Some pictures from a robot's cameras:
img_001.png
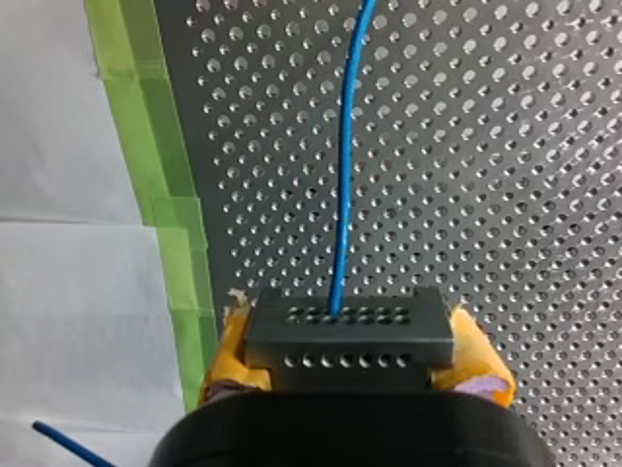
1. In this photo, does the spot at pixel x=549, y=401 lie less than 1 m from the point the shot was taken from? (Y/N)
Y
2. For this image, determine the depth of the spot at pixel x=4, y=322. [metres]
0.575
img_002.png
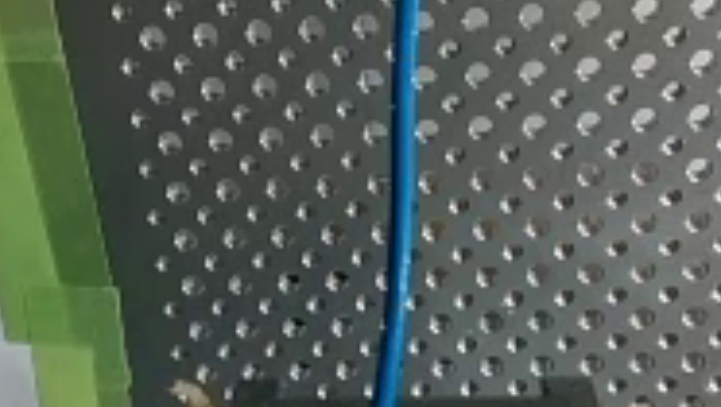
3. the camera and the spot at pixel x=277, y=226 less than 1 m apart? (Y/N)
Y
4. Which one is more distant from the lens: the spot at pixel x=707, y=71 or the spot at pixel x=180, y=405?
spot at pixel x=180, y=405
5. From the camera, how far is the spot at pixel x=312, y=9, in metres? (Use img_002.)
0.432
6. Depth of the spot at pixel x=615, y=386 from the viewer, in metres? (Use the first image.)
0.503
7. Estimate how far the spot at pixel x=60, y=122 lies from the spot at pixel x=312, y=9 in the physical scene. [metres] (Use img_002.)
0.109
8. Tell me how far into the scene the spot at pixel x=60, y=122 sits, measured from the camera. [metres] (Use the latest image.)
0.458
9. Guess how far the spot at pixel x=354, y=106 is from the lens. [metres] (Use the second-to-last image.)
0.427
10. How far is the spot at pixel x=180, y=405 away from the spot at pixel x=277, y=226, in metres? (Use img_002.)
0.095
